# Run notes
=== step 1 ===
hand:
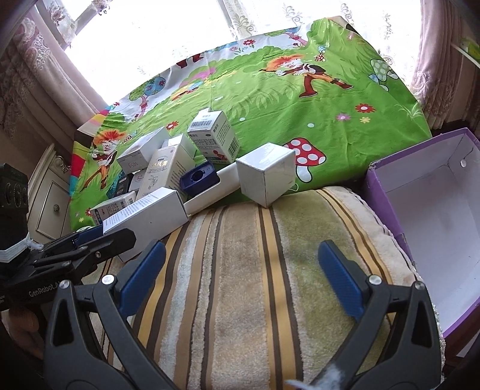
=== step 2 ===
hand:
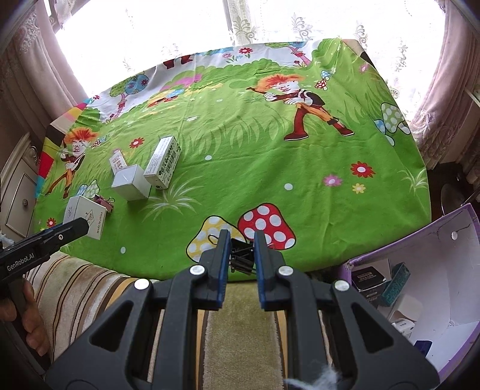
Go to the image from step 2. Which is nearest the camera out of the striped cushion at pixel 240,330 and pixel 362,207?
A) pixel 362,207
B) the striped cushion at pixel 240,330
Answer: B
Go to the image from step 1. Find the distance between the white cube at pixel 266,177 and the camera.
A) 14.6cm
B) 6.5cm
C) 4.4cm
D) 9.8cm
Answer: A
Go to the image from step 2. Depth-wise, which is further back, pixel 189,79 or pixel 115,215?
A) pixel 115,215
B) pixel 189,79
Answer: B
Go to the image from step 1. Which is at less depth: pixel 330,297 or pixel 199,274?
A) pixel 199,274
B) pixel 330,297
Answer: B
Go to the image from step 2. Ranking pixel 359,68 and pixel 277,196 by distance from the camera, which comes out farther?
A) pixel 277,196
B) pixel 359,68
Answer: B
